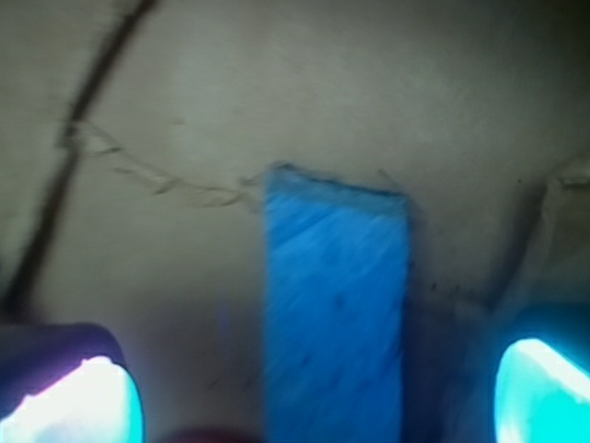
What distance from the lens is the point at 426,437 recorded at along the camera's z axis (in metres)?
0.106

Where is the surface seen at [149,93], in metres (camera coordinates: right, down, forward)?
(-0.035, -0.030, 0.111)

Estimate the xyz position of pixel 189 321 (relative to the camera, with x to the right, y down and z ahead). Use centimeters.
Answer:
(-2.4, 2.3, 11.1)

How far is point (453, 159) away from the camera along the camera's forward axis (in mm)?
104

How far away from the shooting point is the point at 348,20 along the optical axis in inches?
4.12

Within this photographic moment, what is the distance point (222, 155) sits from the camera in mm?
109

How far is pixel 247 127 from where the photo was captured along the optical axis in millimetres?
109

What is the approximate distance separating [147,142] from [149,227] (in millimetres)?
20

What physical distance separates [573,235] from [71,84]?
0.395 ft

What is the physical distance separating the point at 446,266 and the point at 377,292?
0.021m

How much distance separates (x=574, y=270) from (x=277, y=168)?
0.068m

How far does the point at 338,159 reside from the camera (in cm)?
10.7

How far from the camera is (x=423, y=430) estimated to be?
4.17 inches

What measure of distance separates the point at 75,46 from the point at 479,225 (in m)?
0.104

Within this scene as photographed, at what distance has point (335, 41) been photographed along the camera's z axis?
4.16 inches

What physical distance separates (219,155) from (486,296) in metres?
0.067

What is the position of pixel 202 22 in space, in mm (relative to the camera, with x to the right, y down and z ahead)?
(-22, -47, 109)

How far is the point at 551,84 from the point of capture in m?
0.098
